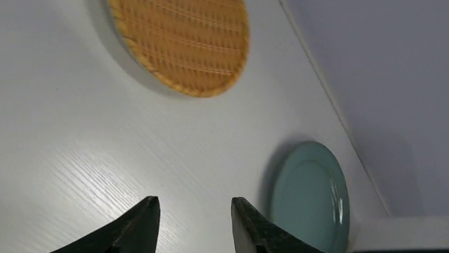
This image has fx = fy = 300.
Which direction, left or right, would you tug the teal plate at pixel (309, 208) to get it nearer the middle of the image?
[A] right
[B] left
B
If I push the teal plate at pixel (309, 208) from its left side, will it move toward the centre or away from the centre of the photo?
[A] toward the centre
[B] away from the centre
B
